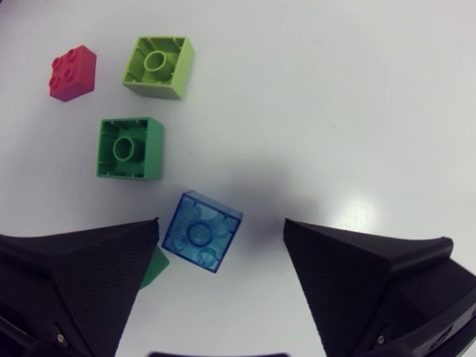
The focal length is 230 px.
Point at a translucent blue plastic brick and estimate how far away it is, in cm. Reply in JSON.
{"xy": [201, 230], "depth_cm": 10.6}
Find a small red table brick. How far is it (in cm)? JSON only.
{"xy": [74, 72], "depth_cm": 11.9}
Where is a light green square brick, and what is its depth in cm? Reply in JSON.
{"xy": [159, 67], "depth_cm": 10.8}
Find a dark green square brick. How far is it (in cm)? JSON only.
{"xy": [130, 149], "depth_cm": 12.0}
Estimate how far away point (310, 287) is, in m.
0.077
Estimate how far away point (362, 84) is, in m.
0.116
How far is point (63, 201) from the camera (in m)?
0.136
